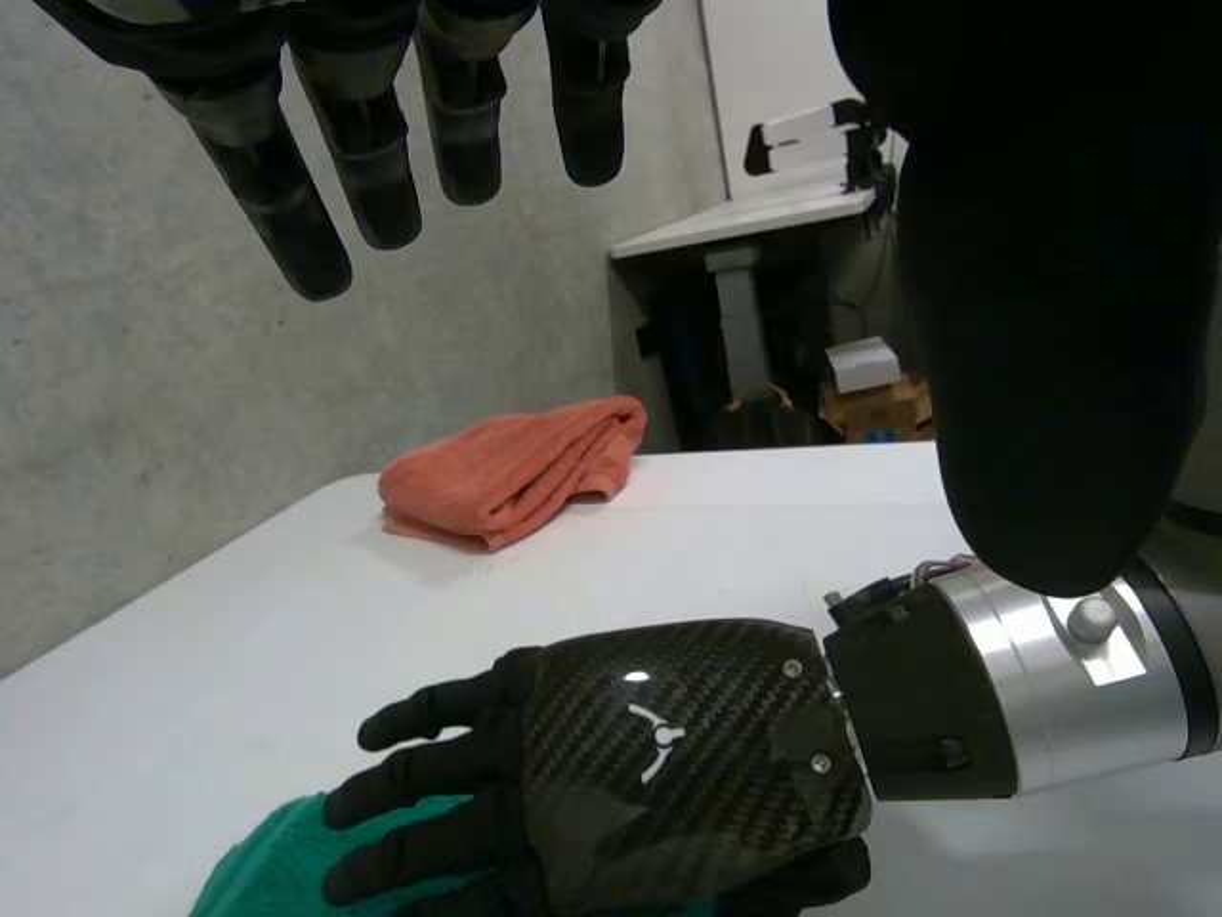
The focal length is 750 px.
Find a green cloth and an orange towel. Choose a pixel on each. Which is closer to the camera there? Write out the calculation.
Green cloth: pixel (277, 870), depth: about 30.7 cm
Orange towel: pixel (518, 469), depth: about 66.1 cm
Comparison: 30.7 < 66.1
Closer to the camera: green cloth
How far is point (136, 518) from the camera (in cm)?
74.9
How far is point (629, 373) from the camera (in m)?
1.843
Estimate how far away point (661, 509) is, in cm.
64.9
